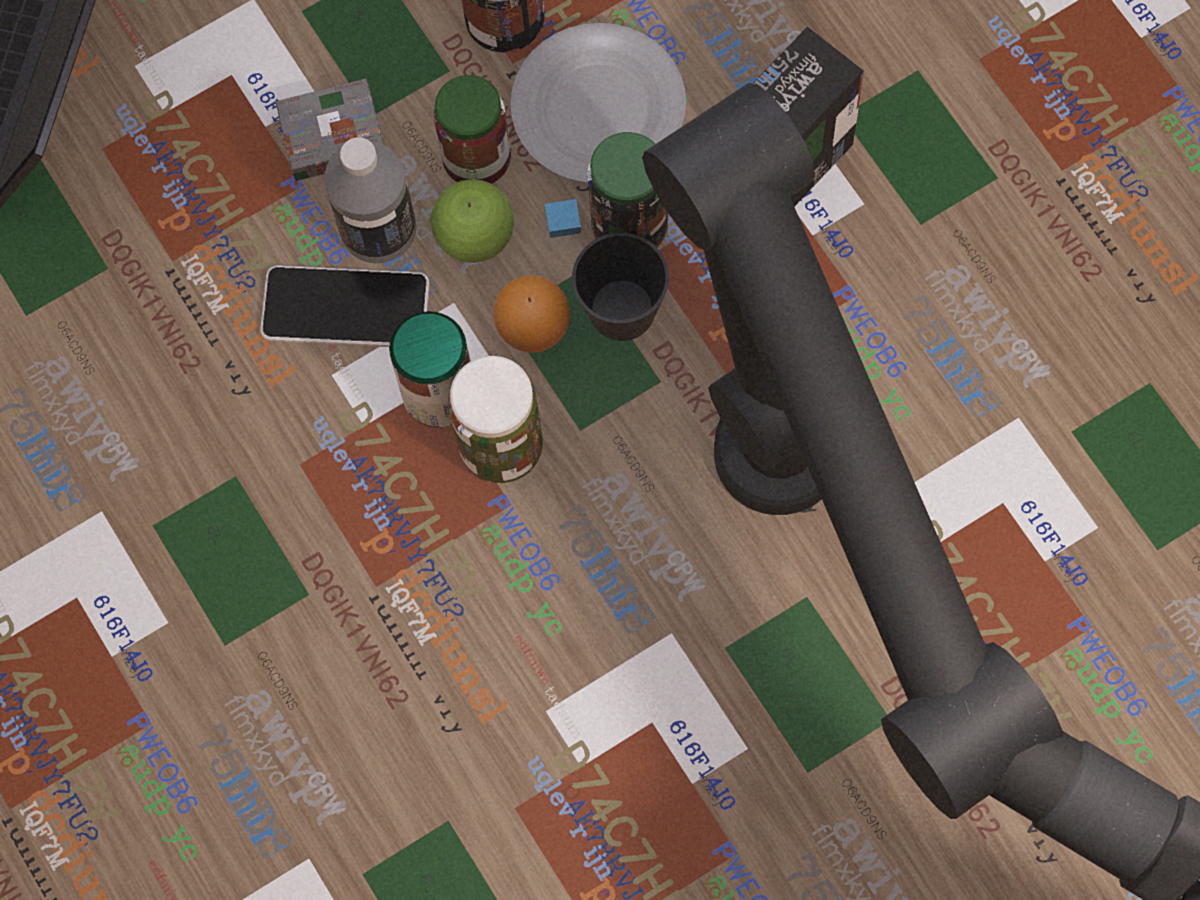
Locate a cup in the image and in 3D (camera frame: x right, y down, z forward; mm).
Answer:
(620,284), at (18, -148, 2415)

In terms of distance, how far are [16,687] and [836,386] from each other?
2.730ft

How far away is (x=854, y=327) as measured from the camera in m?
2.400

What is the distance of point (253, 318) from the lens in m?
2.419

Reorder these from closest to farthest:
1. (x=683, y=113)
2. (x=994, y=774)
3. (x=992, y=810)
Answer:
(x=994, y=774) < (x=992, y=810) < (x=683, y=113)

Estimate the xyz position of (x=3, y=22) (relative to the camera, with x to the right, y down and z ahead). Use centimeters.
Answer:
(-55.4, -39.7, 250.4)

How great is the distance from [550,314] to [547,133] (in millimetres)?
201

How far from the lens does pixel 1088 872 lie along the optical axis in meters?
2.244

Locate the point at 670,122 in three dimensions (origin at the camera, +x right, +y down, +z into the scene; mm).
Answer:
(64, -297, 2451)

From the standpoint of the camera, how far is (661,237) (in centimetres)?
241.2

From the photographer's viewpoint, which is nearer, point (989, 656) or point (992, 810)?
point (989, 656)

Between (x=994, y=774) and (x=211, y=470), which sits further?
(x=211, y=470)

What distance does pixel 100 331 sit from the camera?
7.936 ft

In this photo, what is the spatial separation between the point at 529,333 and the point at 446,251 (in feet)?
0.378

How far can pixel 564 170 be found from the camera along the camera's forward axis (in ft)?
7.993

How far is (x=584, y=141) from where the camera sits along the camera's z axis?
2.459 meters

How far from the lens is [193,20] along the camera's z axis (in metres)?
2.513

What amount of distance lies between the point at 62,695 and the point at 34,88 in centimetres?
55.1

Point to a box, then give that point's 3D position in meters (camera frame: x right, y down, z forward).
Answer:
(325,125), at (-0.249, -0.294, 2.447)
